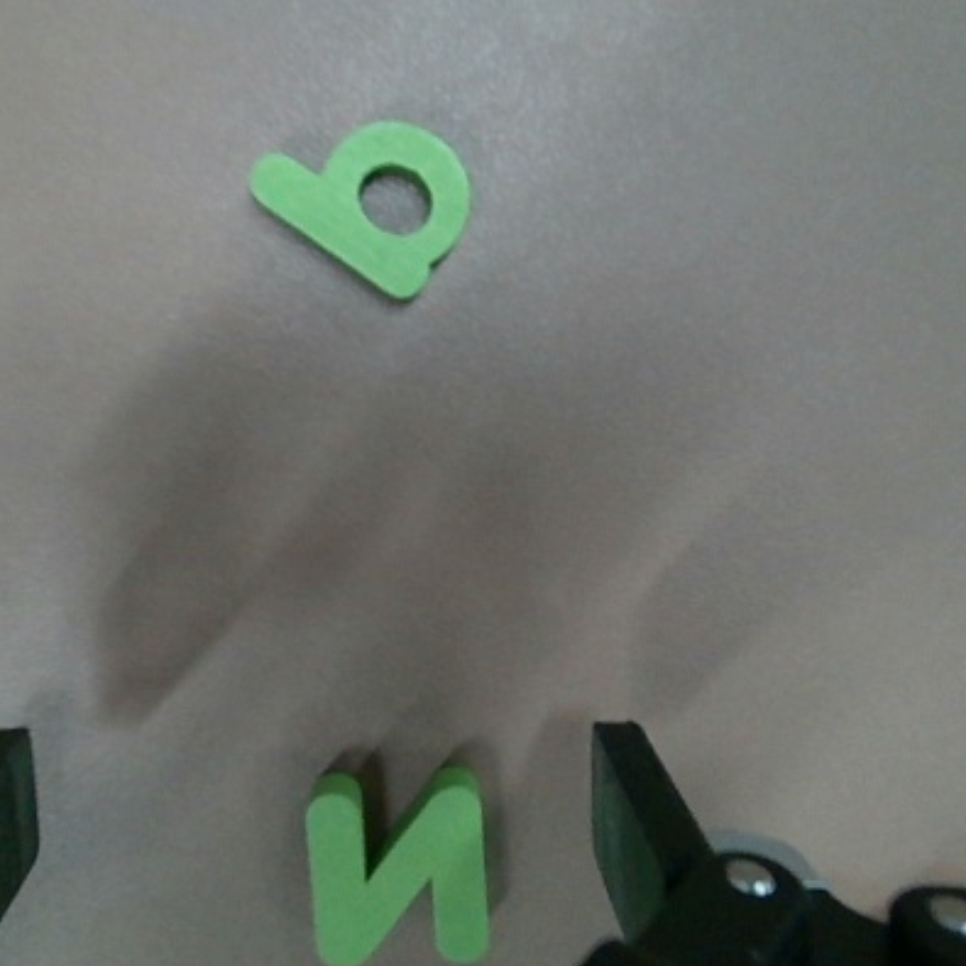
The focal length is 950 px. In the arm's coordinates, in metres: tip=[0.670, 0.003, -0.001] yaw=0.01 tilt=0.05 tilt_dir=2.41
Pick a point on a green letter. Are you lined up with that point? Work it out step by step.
Green letter: at (434, 849)
Going straight down, the gripper lands at: (315, 735)
Gap right in the picture ≈ 0.021 m
Gap up in the picture ≈ -0.019 m
Picture right, in the arm's axes = (cos(yaw), sin(yaw)) = (cos(0.01), sin(0.01)) = (1.000, 0.010)
Picture up, in the arm's axes = (-sin(yaw), cos(yaw)) = (-0.010, 1.000)
Move = gap right * picture right + gap up * picture up = 0.021 * (1.000, 0.010) + (-0.019) * (-0.010, 1.000) = (0.021, -0.019) m
New position = tip + move = (0.670, 0.003) + (0.021, -0.019) = (0.691, -0.016) m
Length of the move = sqrt(0.021^2 + (-0.019)^2) = 0.028 m
Lined up (within 0.02 m)? 0.028 >= 0.02, so no
